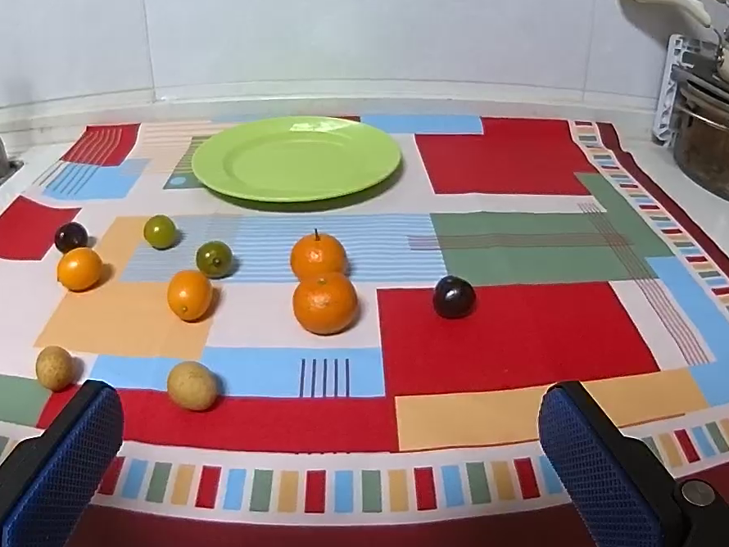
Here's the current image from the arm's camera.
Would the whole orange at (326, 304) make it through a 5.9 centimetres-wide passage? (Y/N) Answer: Y
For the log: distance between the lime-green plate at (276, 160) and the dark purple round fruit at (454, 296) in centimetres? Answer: 29.0 centimetres
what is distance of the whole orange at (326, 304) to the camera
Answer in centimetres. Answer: 30.6 centimetres
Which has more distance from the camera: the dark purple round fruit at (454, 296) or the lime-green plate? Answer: the lime-green plate
